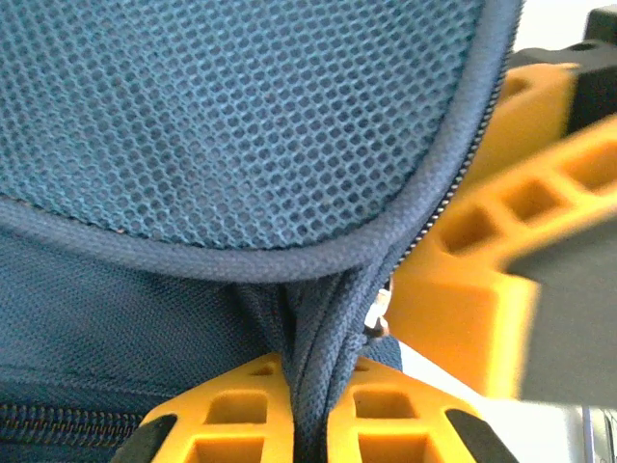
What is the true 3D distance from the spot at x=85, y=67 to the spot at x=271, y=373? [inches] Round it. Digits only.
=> 3
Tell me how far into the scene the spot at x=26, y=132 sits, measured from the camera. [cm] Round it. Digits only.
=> 7
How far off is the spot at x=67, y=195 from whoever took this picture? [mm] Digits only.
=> 65
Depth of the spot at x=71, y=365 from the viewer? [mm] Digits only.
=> 119
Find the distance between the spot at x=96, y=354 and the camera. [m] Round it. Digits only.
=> 0.12
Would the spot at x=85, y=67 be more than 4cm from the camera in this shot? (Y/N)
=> Y
